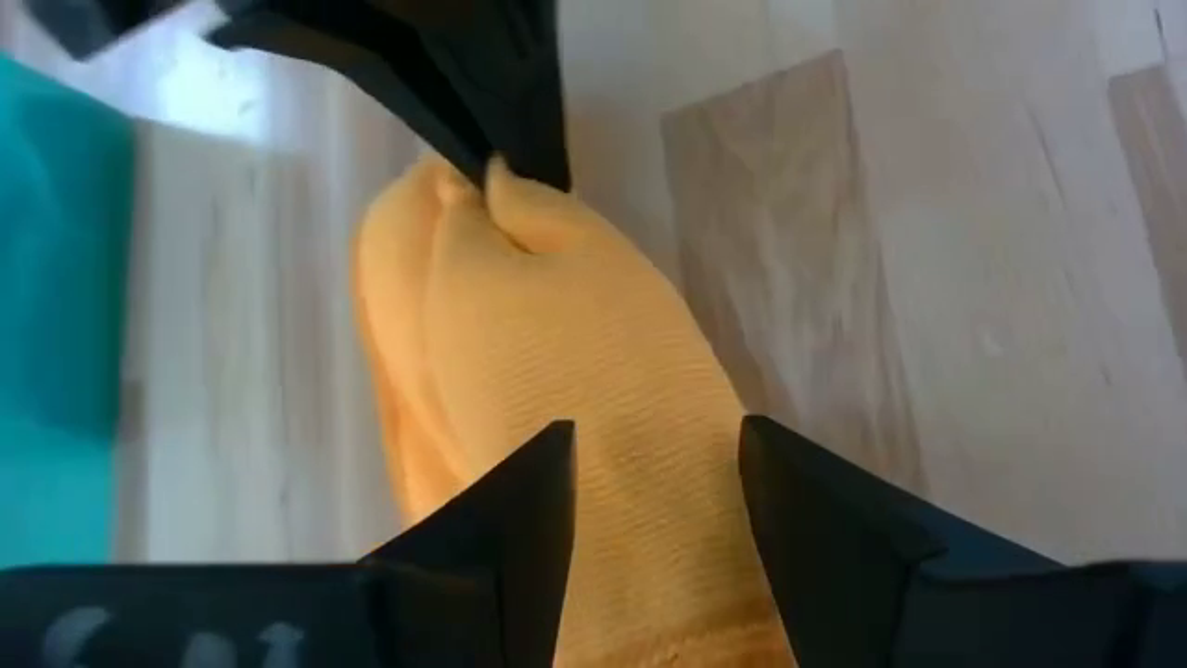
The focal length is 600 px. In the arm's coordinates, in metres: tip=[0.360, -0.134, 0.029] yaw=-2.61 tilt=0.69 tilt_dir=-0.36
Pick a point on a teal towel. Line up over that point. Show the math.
Teal towel: at (63, 136)
Spot straight below the gripper: (718, 443)
Offset right in the picture ≈ -0.297 m
Offset up in the picture ≈ 0.141 m
Picture right, in the arm's axes = (cos(yaw), sin(yaw)) = (cos(-2.61), sin(-2.61)) = (-0.862, -0.507)
Picture up, in the arm's axes = (-sin(yaw), cos(yaw)) = (0.507, -0.862)
Move = offset right * picture right + offset up * picture up = -0.297 * (-0.862, -0.507) + 0.141 * (0.507, -0.862) = (0.328, 0.029) m
Goal = tip + move = (0.360, -0.134) + (0.328, 0.029) = (0.688, -0.105) m
Distance to move = sqrt(0.328^2 + 0.029^2) = 0.329 m
Lined up already (within 0.02 m)? 0.329 >= 0.02, so no
